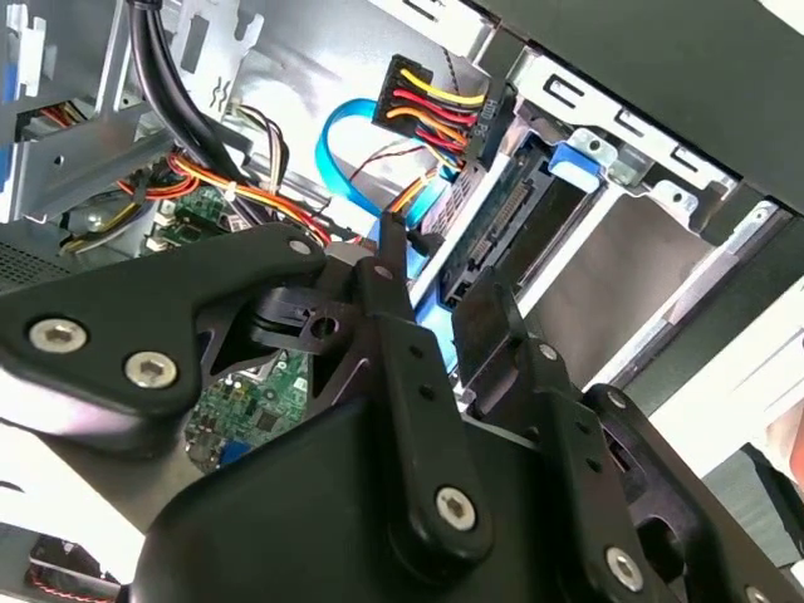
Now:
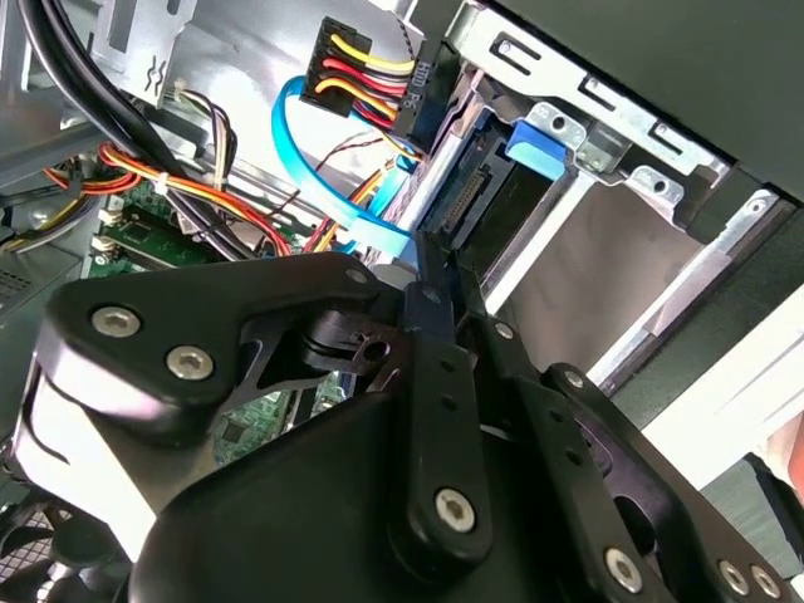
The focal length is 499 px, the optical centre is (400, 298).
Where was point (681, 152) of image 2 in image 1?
[697, 170]
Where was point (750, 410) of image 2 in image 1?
[751, 400]
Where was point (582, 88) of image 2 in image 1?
[617, 119]
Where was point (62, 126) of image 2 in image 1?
[134, 140]
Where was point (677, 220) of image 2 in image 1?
[693, 226]
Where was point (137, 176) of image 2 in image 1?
[196, 183]
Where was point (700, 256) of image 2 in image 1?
[711, 256]
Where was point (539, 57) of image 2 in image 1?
[583, 94]
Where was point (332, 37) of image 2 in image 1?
[401, 71]
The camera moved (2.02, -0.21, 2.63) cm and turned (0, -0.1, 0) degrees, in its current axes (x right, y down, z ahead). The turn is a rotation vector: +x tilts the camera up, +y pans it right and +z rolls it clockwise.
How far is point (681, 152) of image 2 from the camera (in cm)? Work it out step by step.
In image 1: (697, 170)
Lens distortion: small
Corrected for the turn = (697, 170) rotated by (0, 0.1, 0) degrees = (698, 170)
Parallax in y = 170 - 152 = 18 px
Pixels from centre = 170 - 298 = -128 px
Depth = (focal length × move down - pixels from centre × move ahead) / parallax = (499 × (-0.21) - (-128) × 2.63) / 18 = (-104.79 - (-336.64)) / 18 = 231.85 / 18 = 12.9 cm
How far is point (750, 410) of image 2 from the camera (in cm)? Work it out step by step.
In image 1: (751, 400)
Lens distortion: small
Corrected for the turn = (751, 400) rotated by (0, 0.1, 0) degrees = (752, 400)
Parallax in y = 400 - 410 = -10 px
Pixels from centre = 400 - 298 = 102 px
Depth = (focal length × move down - pixels from centre × move ahead) / parallax = (499 × (-0.21) - 102 × 2.63) / (-10) = (-104.79 - 268.26) / (-10) = -373.05 / (-10) = 37.3 cm
